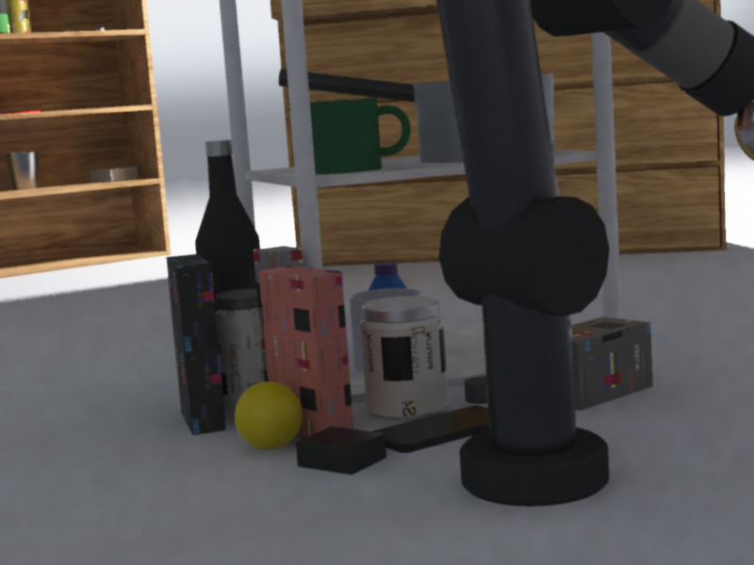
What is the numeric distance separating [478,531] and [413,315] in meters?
0.35

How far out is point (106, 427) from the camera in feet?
4.26

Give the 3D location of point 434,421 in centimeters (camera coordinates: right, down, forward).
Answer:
(5.9, 14.1, 119.7)

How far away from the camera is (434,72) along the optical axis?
2332 millimetres

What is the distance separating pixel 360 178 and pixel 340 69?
1124 mm

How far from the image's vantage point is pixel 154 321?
1942 millimetres

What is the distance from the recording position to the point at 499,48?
0.91 m

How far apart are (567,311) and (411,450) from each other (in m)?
0.26

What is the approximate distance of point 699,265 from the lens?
6.970 ft

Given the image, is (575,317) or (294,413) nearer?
(294,413)

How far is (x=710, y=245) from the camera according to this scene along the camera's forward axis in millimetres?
2274

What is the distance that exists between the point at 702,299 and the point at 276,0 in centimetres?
103.8

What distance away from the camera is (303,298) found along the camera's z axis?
3.795ft

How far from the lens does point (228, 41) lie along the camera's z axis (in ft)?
4.88

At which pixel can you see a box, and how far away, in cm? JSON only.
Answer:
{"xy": [341, 450], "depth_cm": 107.1}

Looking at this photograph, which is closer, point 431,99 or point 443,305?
point 431,99

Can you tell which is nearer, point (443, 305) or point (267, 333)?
point (267, 333)

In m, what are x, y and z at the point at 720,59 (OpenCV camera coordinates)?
(0.328, -0.213, 1.125)
